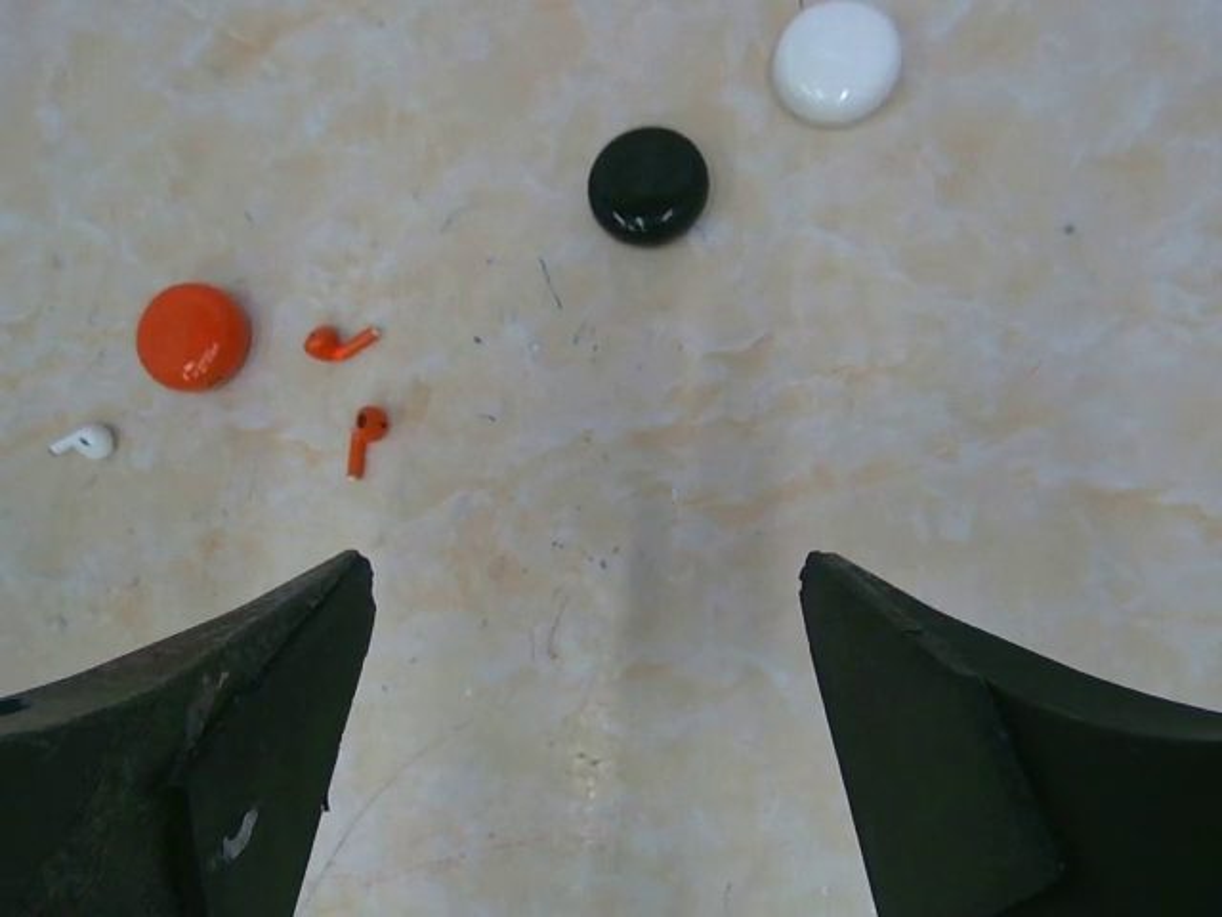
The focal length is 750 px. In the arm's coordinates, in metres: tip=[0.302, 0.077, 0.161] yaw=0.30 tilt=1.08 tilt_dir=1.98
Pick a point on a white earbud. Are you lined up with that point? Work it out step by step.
White earbud: at (90, 440)
Where the gripper would land if lowered vertically: (668, 588)
Error right in the image ≈ -0.266 m
Error up in the image ≈ 0.067 m
Image right, in the arm's axes = (cos(yaw), sin(yaw)) = (cos(0.30), sin(0.30)) = (0.955, 0.296)
Image up, in the arm's axes = (-sin(yaw), cos(yaw)) = (-0.296, 0.955)
Move = error right × image right + error up × image up = -0.266 × (0.955, 0.296) + 0.067 × (-0.296, 0.955) = (-0.274, -0.015) m
Target = tip + move = (0.302, 0.077) + (-0.274, -0.015) = (0.028, 0.062) m
Length of the move = √((-0.274)² + (-0.015)²) = 0.274 m
Lined up (within 0.02 m)? 0.274 ≥ 0.02, so no
